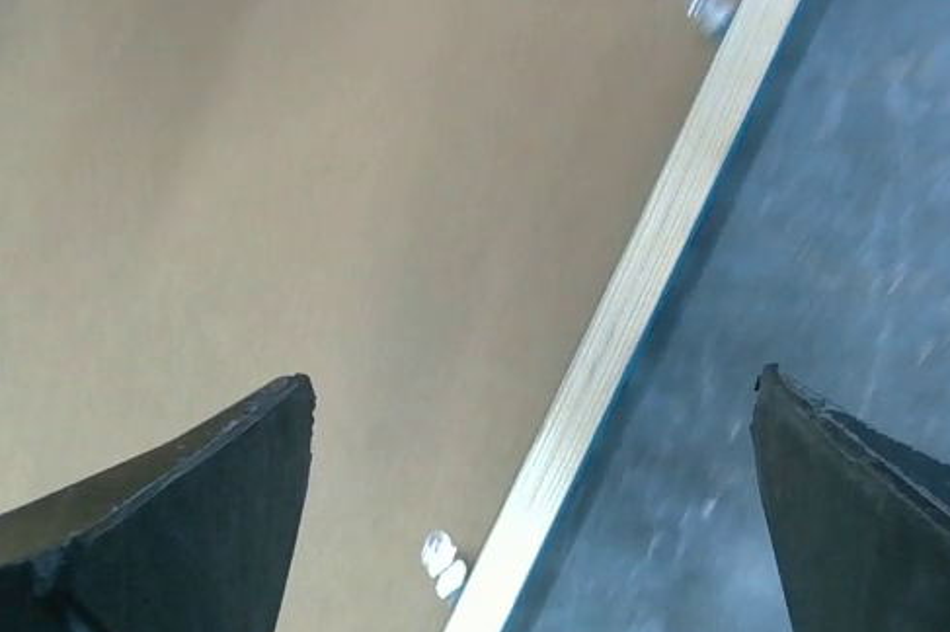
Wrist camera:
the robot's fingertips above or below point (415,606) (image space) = above
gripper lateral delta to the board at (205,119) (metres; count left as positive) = 0.11
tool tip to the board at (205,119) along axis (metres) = 0.14
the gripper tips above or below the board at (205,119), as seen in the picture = below
